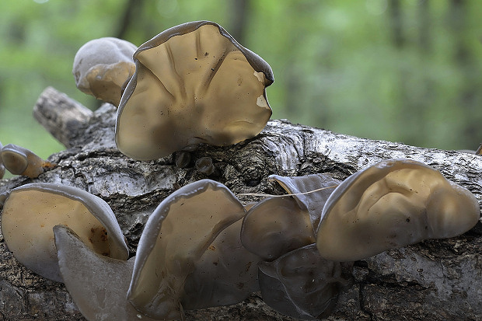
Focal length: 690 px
### Depth ordering question: the mushroom cap @ <192, 92> in front of the small twig relative to the camera?
nope

### Range to the spot at pixel <61, 242>?
20.3 cm

### nearer the camera? the spot at pixel <330, 144> or the spot at pixel <269, 262>
the spot at pixel <269, 262>

### What depth does the camera see the spot at pixel <393, 275> at?
20.5 cm

